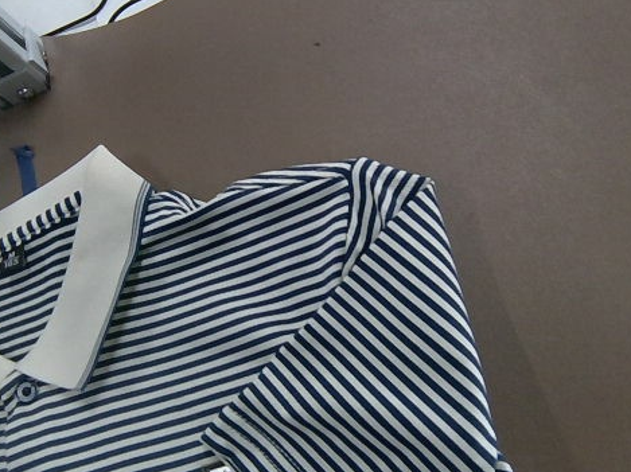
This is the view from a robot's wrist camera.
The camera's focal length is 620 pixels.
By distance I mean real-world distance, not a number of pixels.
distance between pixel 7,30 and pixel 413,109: 23.5 cm
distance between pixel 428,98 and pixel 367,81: 3.3 cm
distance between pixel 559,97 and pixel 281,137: 13.4 cm
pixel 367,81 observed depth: 32.4 cm
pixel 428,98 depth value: 31.2 cm
